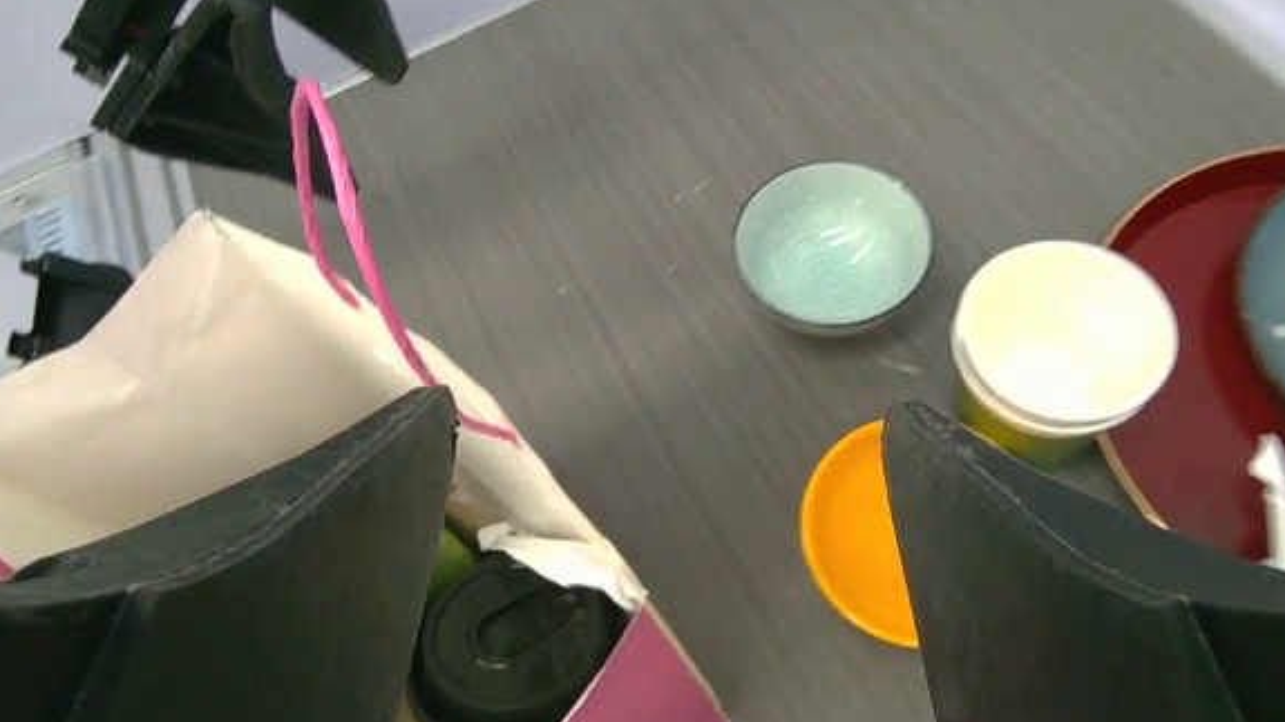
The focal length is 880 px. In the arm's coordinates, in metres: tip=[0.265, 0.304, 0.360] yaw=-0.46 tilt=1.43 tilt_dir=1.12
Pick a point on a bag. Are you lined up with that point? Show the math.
Bag: pixel (238, 358)
Where the gripper would land if it went straight down: (757, 703)
Gap right in the picture ≈ -0.175 m
Gap up in the picture ≈ 0.090 m
Picture right, in the arm's axes = (cos(yaw), sin(yaw)) = (cos(-0.46), sin(-0.46)) = (0.896, -0.444)
Picture up, in the arm's axes = (-sin(yaw), cos(yaw)) = (0.444, 0.896)
Move = gap right * picture right + gap up * picture up = -0.175 * (0.896, -0.444) + 0.090 * (0.444, 0.896) = (-0.117, 0.158) m
Goal = tip + move = (0.265, 0.304) + (-0.117, 0.158) = (0.148, 0.462) m
Length of the move = sqrt((-0.117)^2 + 0.158^2) = 0.197 m
Lined up (within 0.02 m)? 0.197 >= 0.02, so no
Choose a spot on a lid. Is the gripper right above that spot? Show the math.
Lid: pixel (515, 644)
Where the gripper would land if it went straight down: (757, 703)
Gap right in the picture ≈ -0.087 m
Gap up in the picture ≈ 0.004 m
Picture right, in the arm's axes = (cos(yaw), sin(yaw)) = (cos(-0.46), sin(-0.46)) = (0.896, -0.444)
Picture up, in the arm's axes = (-sin(yaw), cos(yaw)) = (0.444, 0.896)
Move = gap right * picture right + gap up * picture up = -0.087 * (0.896, -0.444) + 0.004 * (0.444, 0.896) = (-0.076, 0.042) m
Goal = tip + move = (0.265, 0.304) + (-0.076, 0.042) = (0.189, 0.346) m
Length of the move = sqrt((-0.076)^2 + 0.042^2) = 0.087 m
Lined up (within 0.02 m)? 0.087 >= 0.02, so no
